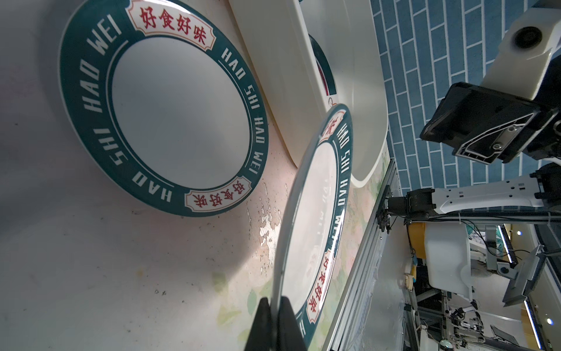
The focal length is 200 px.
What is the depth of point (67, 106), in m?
0.119
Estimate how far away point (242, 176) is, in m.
0.224
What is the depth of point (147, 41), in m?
0.164
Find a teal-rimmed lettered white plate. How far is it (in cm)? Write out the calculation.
Location: (160, 93)
Edges: (66, 108), (263, 108)
Apparent size = 263 - 66 = 197 px
Actual size: about 17.6 cm
Depth = focal length * actual size / apparent size = 200 * 17.6 / 197 = 17.9 cm
